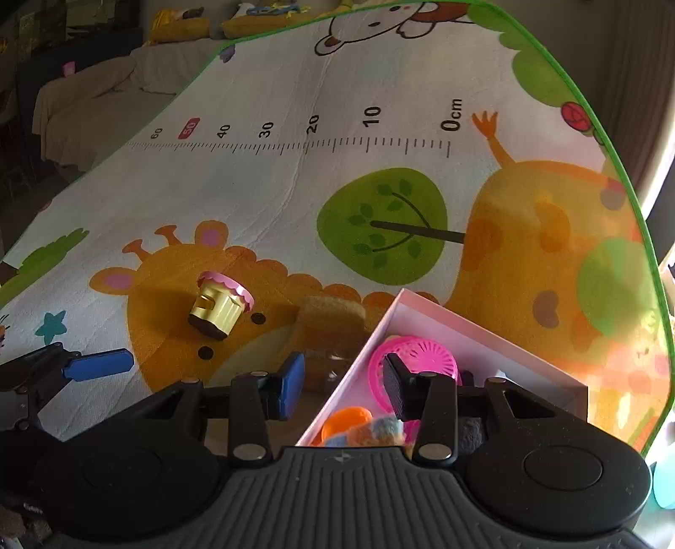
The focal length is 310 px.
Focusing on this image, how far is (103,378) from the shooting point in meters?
0.20

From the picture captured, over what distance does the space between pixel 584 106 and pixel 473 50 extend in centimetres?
15.6

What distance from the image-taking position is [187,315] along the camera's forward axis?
0.900 ft

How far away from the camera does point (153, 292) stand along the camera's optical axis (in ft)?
0.91

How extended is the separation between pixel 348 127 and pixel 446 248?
20.6 centimetres

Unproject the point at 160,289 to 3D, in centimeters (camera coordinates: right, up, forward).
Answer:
(-18.7, -0.6, 28.4)

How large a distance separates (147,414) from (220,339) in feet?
0.66

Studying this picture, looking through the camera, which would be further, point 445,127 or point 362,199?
point 362,199

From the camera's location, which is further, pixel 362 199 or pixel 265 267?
pixel 362 199

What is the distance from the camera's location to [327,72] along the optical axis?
0.41 meters

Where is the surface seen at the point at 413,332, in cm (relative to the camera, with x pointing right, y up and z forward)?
(5.8, -4.0, 25.2)

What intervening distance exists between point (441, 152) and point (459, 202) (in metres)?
0.06

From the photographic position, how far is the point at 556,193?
0.876 ft

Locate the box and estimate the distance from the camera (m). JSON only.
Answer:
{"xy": [485, 334], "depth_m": 0.231}

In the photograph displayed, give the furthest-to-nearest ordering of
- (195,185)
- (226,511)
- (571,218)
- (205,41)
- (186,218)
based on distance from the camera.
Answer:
1. (205,41)
2. (195,185)
3. (186,218)
4. (571,218)
5. (226,511)

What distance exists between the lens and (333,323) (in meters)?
0.28

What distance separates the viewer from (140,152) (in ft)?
1.72

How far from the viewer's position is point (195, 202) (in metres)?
0.41
